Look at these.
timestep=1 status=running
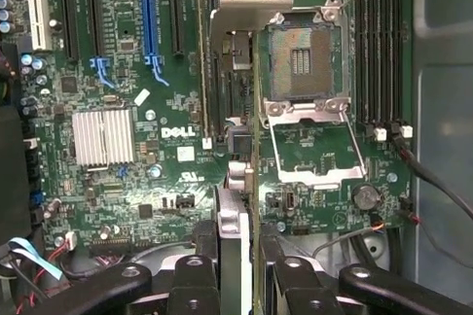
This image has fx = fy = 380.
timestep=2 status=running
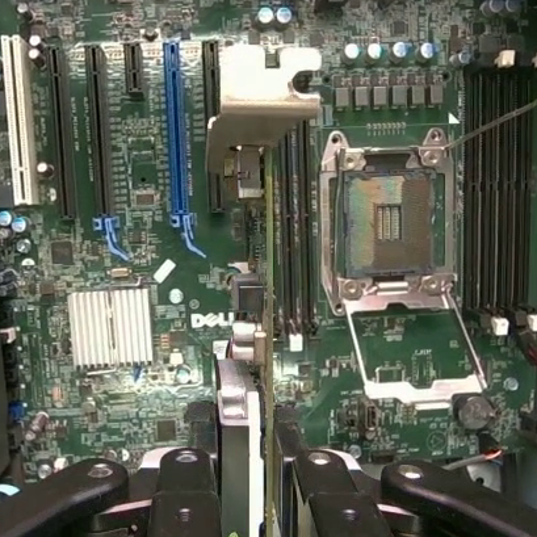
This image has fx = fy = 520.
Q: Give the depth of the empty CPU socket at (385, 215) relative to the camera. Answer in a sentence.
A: The empty CPU socket at (385, 215) lies at roughly 29.0 centimeters from the camera.
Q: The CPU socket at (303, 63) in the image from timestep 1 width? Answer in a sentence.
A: The CPU socket at (303, 63) in the image from timestep 1 has a width of 4.9 centimeters.
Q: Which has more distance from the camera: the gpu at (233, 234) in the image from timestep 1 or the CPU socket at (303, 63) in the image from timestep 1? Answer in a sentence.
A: Between the gpu at (233, 234) in the image from timestep 1 and the CPU socket at (303, 63) in the image from timestep 1, the one that lies farther from the camera is the CPU socket.
